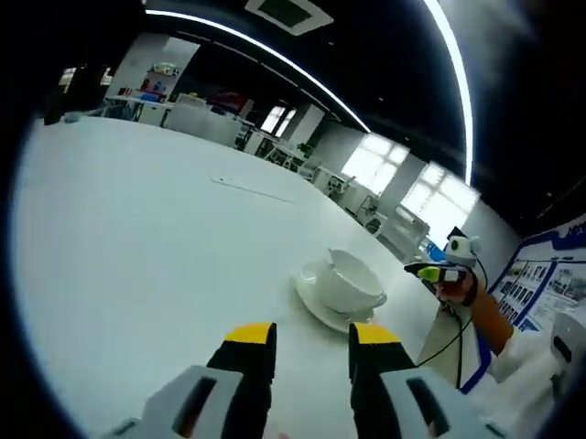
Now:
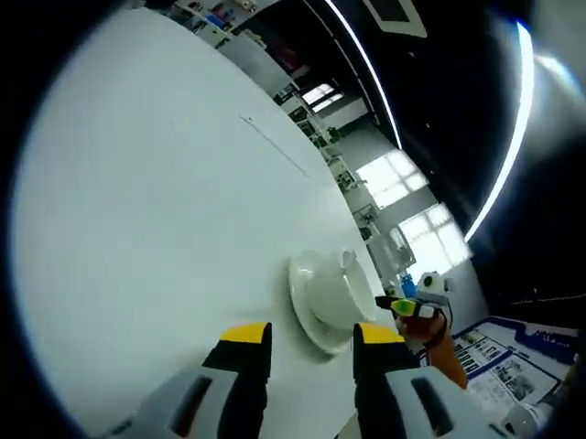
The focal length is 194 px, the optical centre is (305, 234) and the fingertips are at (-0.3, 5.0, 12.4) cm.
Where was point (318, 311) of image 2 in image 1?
[334, 305]
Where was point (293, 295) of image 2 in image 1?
[305, 300]
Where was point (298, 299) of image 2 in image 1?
[310, 302]
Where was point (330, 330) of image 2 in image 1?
[352, 316]
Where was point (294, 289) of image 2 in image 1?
[304, 296]
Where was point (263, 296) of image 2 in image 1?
[278, 309]
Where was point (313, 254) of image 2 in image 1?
[312, 264]
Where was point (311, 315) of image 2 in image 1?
[329, 310]
